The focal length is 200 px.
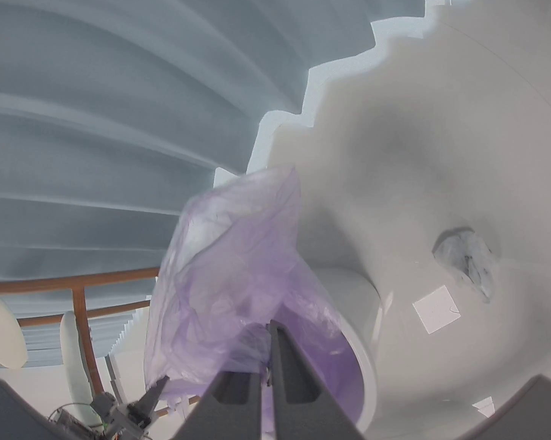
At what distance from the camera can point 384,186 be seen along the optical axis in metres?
0.340

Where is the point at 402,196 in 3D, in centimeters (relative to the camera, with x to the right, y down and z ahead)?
(23.2, -4.5, 31.9)

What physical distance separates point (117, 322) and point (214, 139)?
1484 millimetres

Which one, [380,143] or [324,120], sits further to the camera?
[324,120]

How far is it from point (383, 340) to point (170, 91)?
24.25 inches

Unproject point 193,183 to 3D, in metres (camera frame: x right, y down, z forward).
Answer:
(-0.232, -0.105, 0.526)

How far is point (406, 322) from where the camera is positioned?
0.952 ft

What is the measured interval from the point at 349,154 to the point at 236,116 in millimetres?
272

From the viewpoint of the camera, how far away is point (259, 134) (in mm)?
503

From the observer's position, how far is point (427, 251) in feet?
0.939

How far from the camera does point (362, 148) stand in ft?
1.210

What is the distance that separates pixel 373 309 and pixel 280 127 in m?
0.466

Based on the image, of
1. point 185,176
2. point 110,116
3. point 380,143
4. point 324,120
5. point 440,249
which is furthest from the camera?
point 185,176

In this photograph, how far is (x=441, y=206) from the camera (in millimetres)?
277

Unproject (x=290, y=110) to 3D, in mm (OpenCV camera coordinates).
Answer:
(35, -256, 424)

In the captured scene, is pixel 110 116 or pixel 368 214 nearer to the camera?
pixel 110 116

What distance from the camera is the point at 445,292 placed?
257 mm

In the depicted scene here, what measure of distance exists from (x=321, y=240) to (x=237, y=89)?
0.369 metres

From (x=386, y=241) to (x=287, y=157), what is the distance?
0.299 m

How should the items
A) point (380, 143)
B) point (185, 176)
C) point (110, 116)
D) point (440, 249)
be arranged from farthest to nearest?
point (185, 176) > point (380, 143) > point (440, 249) > point (110, 116)

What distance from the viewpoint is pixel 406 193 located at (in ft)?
1.034

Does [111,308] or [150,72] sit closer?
[150,72]

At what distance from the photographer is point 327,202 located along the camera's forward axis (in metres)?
0.407
